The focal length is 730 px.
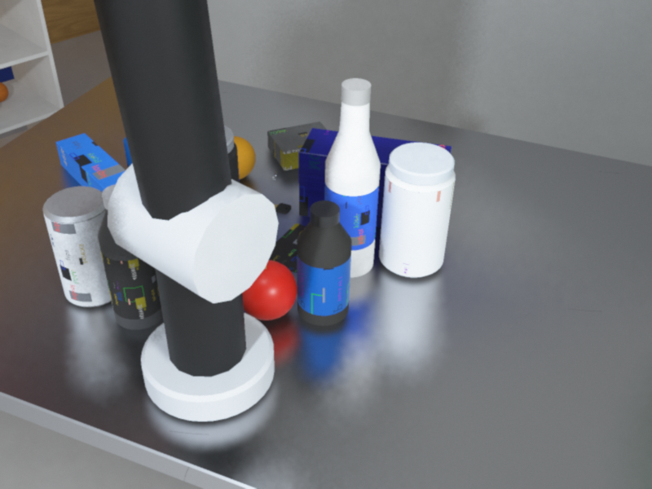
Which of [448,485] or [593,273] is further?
[593,273]

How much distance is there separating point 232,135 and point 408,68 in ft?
1.736

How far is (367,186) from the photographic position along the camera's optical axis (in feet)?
2.591

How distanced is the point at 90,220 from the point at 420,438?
39.3 cm

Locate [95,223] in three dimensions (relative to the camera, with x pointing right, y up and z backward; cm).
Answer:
(-23.7, 2.1, -75.3)

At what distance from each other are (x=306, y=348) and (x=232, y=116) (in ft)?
1.756

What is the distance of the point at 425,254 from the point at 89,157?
18.94 inches

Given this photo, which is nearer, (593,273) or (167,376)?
(167,376)

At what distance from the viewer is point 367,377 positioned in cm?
73.7

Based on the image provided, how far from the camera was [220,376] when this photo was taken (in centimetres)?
68.9

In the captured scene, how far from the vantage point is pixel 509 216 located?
0.967 m

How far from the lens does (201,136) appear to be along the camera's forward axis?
0.537m

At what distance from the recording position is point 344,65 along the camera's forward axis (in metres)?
1.345

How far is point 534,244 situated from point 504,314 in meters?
0.143

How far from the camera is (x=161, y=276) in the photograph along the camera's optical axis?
2.062ft

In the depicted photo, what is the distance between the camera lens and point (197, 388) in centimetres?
67.6

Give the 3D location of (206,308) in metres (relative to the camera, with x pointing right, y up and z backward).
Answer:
(-0.104, -0.056, -0.637)

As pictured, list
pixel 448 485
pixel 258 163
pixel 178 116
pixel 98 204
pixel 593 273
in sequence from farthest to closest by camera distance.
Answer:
pixel 258 163 → pixel 593 273 → pixel 98 204 → pixel 448 485 → pixel 178 116

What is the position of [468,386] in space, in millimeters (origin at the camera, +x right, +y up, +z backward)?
(142, -142, -730)

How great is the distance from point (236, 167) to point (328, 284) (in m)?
0.217

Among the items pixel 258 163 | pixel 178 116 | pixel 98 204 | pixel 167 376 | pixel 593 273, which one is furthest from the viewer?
pixel 258 163

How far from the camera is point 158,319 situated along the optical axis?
79.5 centimetres
